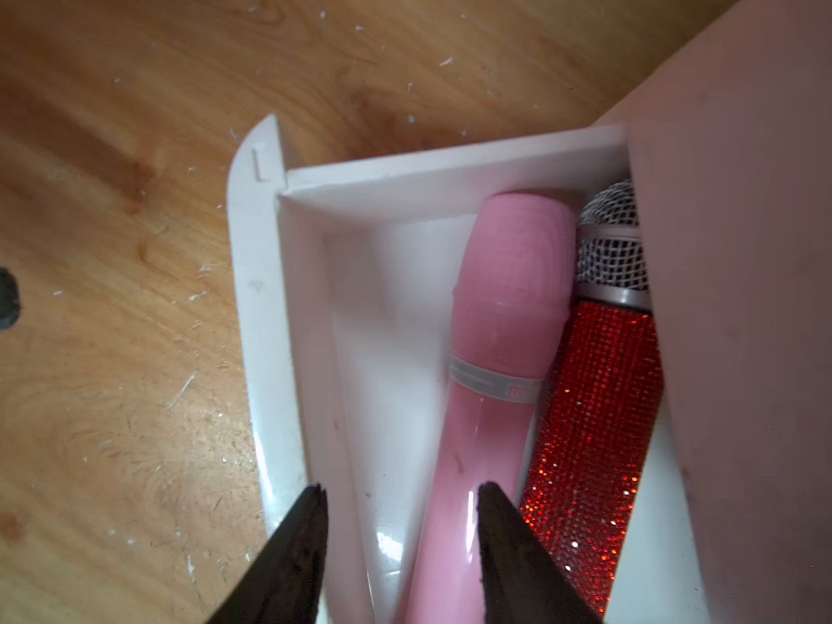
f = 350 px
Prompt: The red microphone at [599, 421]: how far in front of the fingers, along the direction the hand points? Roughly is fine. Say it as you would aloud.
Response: three centimetres

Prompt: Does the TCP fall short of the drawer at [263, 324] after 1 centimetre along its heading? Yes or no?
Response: yes

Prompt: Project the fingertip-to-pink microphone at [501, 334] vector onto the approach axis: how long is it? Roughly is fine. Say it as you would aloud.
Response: five centimetres

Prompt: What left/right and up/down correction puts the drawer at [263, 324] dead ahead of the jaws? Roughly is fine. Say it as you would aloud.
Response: left four centimetres, then up four centimetres

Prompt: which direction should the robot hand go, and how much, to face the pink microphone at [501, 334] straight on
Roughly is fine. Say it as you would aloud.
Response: right four centimetres, then up two centimetres

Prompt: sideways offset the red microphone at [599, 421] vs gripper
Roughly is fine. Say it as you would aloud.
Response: right seven centimetres

